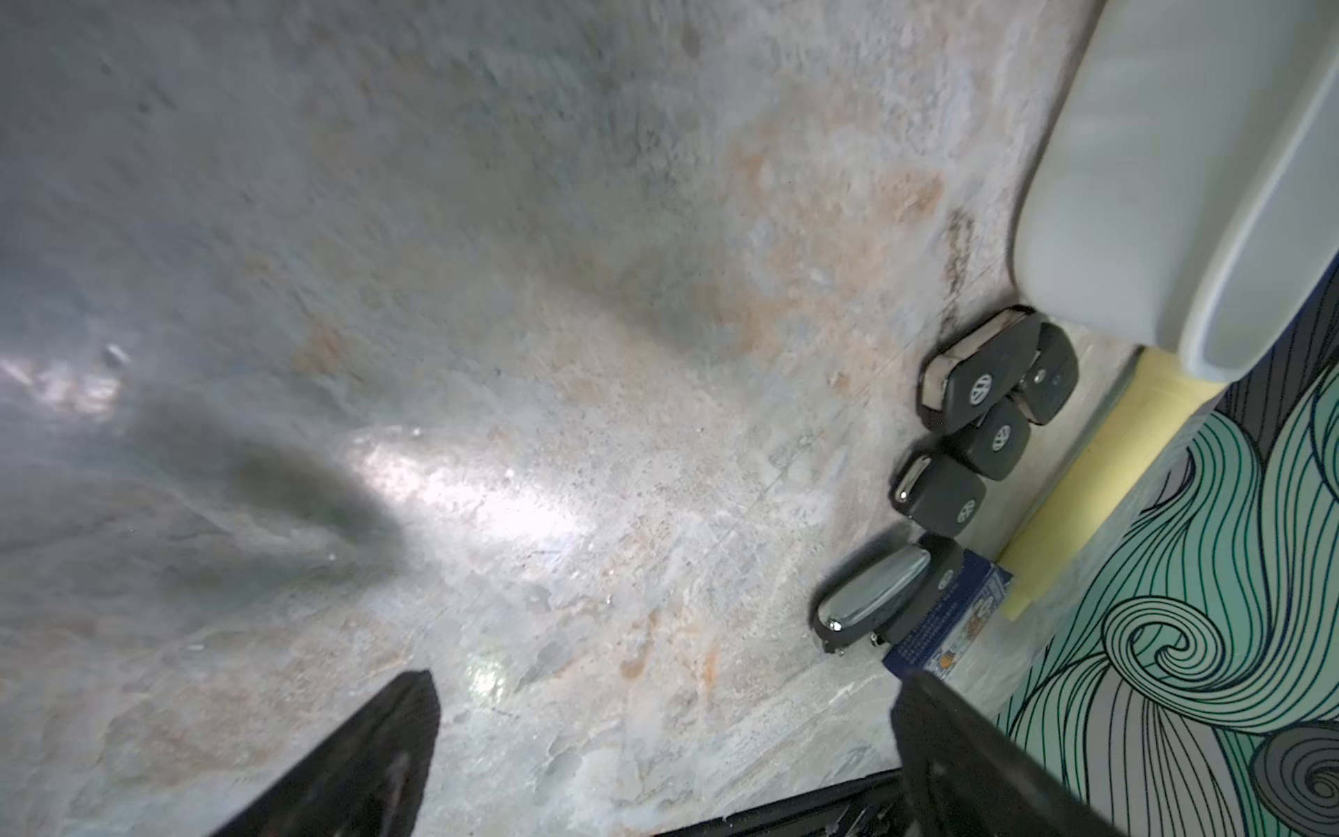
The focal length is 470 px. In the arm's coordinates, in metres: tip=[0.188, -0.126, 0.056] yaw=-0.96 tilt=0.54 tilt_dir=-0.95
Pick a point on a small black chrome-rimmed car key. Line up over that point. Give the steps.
Small black chrome-rimmed car key: at (969, 376)
Where the gripper would land: (572, 544)
Error right in the picture ≈ 0.161 m
Error up in the picture ≈ 0.020 m
Picture right, in the arm's axes = (cos(yaw), sin(yaw)) = (cos(-0.96), sin(-0.96)) = (0.574, -0.819)
Picture up, in the arm's axes = (-sin(yaw), cos(yaw)) = (0.819, 0.574)
Move = error right × picture right + error up × picture up = 0.161 × (0.574, -0.819) + 0.020 × (0.819, 0.574) = (0.109, -0.120) m
Goal = tip + move = (0.188, -0.126) + (0.109, -0.120) = (0.297, -0.246) m
Distance to move = √(0.109² + (-0.120)²) = 0.162 m
Already lined up (within 0.02 m)? 0.162 ≥ 0.02, so no
